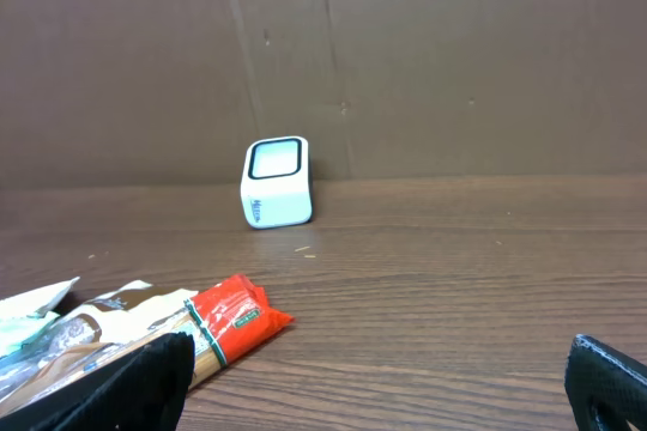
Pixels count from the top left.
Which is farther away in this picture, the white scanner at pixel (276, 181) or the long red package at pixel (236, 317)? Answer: the white scanner
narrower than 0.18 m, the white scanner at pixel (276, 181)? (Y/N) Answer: Y
